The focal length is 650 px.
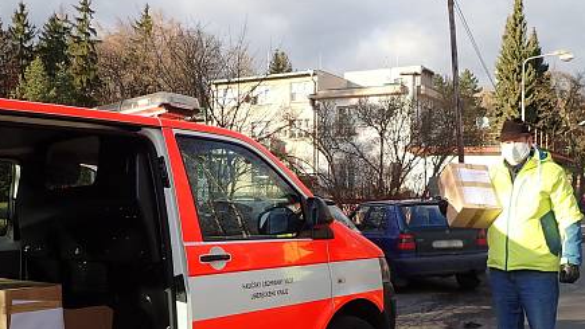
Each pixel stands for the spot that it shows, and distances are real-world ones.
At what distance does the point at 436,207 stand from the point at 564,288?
2934 millimetres

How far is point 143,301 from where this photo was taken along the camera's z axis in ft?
13.8

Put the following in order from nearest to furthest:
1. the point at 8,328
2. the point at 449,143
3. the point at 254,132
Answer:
the point at 8,328 < the point at 254,132 < the point at 449,143

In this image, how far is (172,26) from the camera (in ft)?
78.1

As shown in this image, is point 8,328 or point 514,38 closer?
point 8,328

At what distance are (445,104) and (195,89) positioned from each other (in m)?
13.9

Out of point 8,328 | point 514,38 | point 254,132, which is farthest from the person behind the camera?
point 514,38

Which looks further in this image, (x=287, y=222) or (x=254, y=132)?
(x=254, y=132)

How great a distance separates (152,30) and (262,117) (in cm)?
611

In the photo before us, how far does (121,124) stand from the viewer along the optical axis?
3.89 metres

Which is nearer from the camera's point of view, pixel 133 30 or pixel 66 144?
pixel 66 144

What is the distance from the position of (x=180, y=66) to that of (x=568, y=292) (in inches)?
457

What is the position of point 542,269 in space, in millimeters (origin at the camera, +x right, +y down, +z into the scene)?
(1767, 740, 4516)

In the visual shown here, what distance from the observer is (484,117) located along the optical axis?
5733 centimetres

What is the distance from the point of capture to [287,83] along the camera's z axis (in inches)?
1838

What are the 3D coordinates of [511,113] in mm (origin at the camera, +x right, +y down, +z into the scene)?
(17381, -4062, 51199)

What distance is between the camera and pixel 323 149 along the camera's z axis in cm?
2455

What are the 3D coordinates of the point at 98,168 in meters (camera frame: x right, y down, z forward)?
(-1.33, 0.03, 4.58)

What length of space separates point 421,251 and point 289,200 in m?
6.41

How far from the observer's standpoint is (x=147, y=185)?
4.14 m

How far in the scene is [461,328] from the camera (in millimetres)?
8042

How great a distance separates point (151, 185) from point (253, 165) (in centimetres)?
83

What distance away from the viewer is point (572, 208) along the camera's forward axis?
4.50 metres
